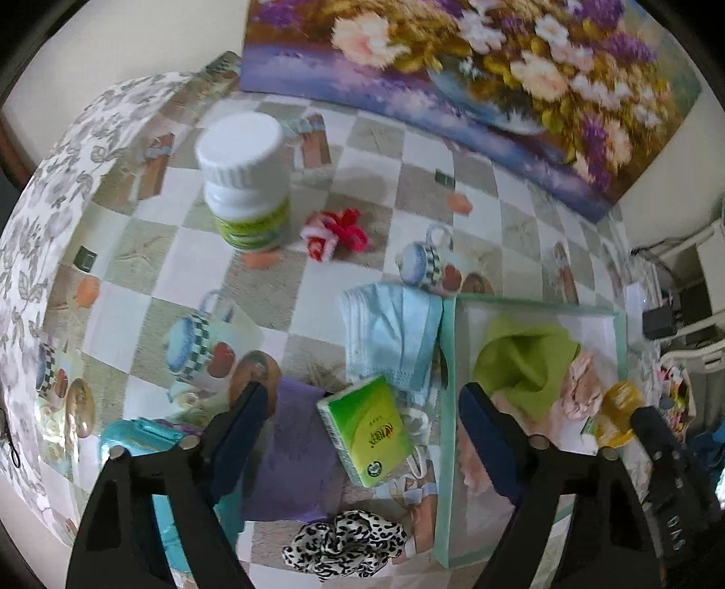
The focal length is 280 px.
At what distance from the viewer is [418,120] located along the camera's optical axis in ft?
0.927

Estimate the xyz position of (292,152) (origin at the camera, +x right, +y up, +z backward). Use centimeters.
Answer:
(-6.9, 16.0, -24.3)

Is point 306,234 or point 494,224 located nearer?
point 306,234

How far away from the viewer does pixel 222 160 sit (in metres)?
0.114

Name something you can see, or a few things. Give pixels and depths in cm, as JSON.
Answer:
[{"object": "leopard scrunchie", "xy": [345, 544], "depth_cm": 14.2}, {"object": "red-pink scrunchie", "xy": [340, 230], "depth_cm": 20.8}, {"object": "green tissue pack", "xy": [365, 431], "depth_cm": 15.9}, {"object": "purple cloth", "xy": [295, 449], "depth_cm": 15.7}, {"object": "blue face mask", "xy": [394, 335], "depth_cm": 19.5}, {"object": "white pill bottle", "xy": [247, 181], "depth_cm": 12.9}]

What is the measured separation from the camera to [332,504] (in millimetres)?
172

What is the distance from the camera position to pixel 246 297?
7.87 inches

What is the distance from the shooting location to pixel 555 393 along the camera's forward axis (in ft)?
0.491

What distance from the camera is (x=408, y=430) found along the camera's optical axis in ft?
0.648

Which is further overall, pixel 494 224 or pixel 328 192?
pixel 494 224

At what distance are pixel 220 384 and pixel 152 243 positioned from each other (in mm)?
141

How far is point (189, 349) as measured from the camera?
0.180 meters

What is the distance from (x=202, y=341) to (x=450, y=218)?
0.817ft

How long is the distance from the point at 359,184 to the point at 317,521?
0.940 ft

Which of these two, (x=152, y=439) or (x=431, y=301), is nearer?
(x=152, y=439)

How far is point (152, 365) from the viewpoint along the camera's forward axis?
169 millimetres

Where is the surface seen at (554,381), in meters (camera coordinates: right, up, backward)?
(0.131, -0.048, -0.151)

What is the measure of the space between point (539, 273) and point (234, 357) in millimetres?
315
